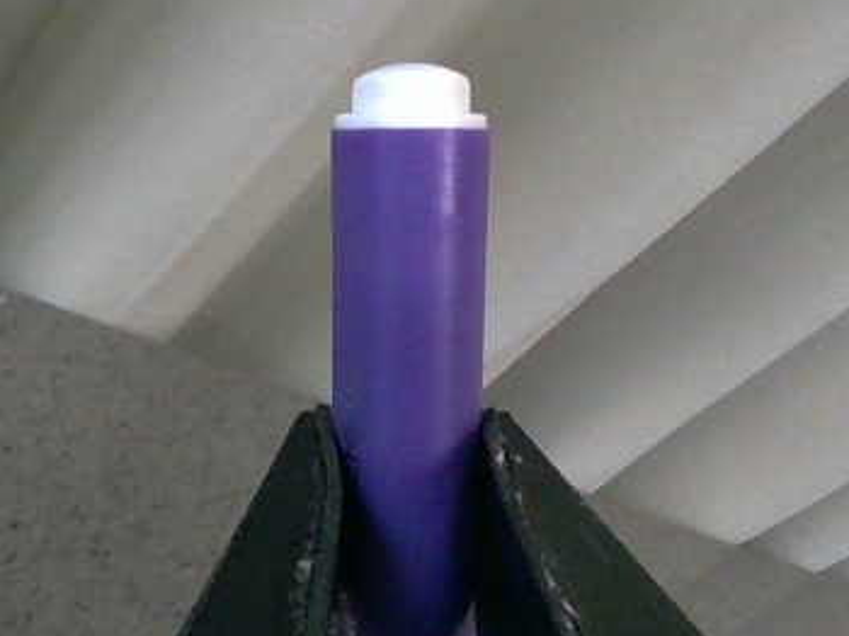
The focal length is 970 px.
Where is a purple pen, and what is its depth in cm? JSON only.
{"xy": [408, 154], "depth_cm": 8.6}
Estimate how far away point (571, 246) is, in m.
0.403
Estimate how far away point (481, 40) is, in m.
0.379
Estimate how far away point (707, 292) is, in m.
0.467
